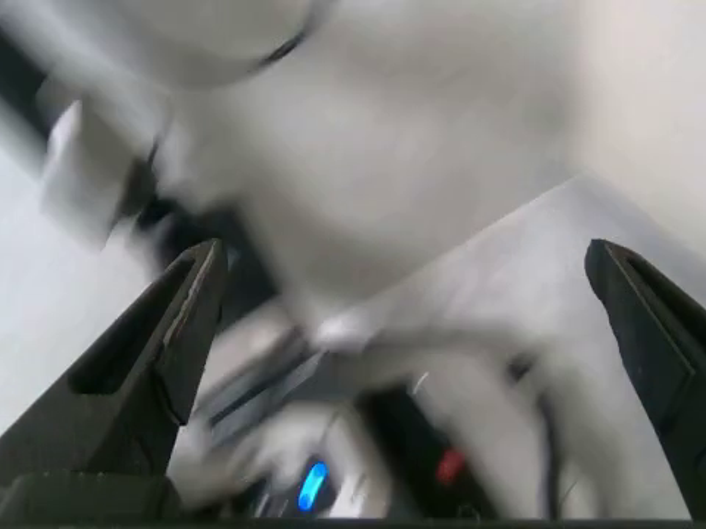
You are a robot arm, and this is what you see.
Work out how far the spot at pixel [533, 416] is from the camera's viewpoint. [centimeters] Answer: 79.9 cm
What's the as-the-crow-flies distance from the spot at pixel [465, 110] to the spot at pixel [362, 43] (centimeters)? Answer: 20.7 cm
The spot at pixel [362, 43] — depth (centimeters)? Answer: 61.3 cm
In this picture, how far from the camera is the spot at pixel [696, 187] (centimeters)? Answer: 52.3 cm
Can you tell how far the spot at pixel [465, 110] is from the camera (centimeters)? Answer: 73.3 cm
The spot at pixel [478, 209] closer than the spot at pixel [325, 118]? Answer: no
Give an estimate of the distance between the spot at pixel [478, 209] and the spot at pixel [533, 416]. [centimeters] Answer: 38.9 cm
